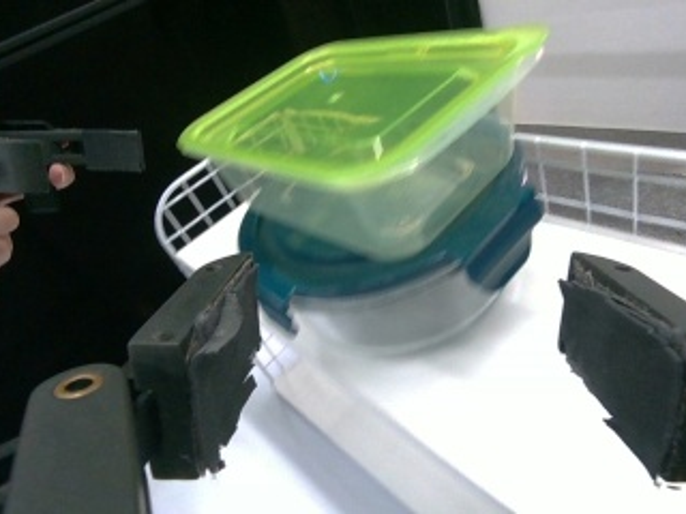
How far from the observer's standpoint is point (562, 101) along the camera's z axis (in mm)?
1760

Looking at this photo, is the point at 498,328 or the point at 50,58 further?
the point at 50,58

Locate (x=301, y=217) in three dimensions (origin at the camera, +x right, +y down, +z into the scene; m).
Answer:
(-0.019, -0.019, 0.221)

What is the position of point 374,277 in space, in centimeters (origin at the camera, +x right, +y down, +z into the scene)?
(1.3, 0.8, 18.6)

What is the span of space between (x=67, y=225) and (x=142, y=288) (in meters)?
0.251

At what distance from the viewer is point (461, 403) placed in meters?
0.204

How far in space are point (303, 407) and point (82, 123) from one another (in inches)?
37.67

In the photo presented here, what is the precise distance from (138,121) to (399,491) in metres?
1.112

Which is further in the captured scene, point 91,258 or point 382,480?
point 91,258

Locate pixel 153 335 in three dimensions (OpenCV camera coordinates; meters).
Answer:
(-0.028, 0.012, 0.071)

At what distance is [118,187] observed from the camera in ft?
3.898

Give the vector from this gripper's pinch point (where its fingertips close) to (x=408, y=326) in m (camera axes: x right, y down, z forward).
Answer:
(0.014, 0.025, 0.097)

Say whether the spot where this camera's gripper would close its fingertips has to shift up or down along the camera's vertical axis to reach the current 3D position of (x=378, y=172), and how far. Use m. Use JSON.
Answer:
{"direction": "up", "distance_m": 0.035}

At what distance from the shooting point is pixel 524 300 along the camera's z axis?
0.234m

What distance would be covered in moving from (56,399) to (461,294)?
0.161m

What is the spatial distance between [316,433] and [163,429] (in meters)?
0.414

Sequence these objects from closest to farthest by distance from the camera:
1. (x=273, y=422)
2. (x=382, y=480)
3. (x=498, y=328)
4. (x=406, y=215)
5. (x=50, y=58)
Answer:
(x=406, y=215), (x=498, y=328), (x=382, y=480), (x=273, y=422), (x=50, y=58)

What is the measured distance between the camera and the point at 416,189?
179mm

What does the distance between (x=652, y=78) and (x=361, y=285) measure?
5.753 feet

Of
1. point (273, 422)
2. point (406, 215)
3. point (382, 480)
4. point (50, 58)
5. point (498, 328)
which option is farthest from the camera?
point (50, 58)

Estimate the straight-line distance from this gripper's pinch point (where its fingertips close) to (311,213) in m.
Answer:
0.105

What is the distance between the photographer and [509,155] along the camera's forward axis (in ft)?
0.677

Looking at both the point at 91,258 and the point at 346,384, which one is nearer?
the point at 346,384

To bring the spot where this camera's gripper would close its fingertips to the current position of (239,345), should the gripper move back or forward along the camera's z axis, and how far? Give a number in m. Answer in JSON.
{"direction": "back", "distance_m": 0.026}

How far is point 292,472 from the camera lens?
17.26 inches

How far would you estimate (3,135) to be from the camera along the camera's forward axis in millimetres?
280

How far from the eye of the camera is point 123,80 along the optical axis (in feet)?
3.705
